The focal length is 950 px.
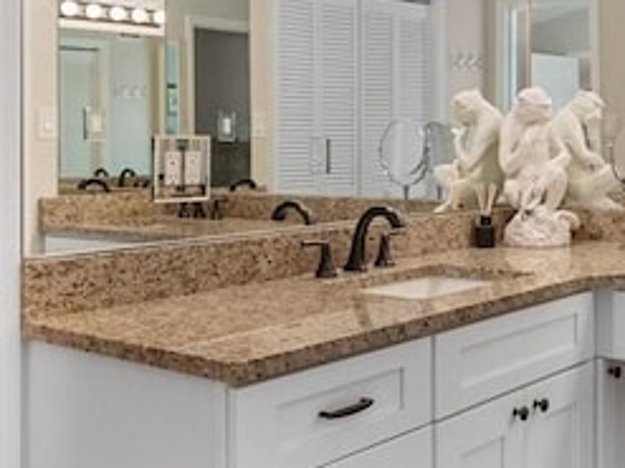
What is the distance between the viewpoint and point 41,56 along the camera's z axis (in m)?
1.75

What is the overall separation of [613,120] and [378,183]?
2.57ft

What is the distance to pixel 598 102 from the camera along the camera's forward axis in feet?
9.03

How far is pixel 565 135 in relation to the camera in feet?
9.03

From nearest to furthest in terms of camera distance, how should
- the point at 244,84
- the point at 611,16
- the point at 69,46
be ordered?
the point at 69,46 → the point at 244,84 → the point at 611,16

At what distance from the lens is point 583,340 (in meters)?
2.16

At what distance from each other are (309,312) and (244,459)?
415mm

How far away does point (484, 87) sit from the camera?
110 inches

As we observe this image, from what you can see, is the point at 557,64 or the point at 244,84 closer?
the point at 244,84

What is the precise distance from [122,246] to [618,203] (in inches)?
61.0

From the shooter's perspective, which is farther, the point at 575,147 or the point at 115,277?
the point at 575,147

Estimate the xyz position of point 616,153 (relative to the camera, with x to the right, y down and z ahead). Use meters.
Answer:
(0.89, -0.23, 2.69)

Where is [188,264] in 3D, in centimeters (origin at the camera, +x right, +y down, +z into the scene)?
(-25, 6, 201)

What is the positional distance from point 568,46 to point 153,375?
179cm

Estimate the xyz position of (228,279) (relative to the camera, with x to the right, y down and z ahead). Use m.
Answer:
(-0.17, 0.09, 2.09)

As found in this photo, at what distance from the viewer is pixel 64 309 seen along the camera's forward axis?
180 centimetres

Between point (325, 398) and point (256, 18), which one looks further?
point (256, 18)

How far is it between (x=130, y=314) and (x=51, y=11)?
1.87 feet

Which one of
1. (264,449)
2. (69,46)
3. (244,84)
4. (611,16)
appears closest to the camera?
(264,449)

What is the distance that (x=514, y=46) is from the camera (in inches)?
111

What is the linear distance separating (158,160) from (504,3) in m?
1.31

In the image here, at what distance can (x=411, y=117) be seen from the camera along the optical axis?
8.58 ft

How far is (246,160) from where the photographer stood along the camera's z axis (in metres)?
2.18
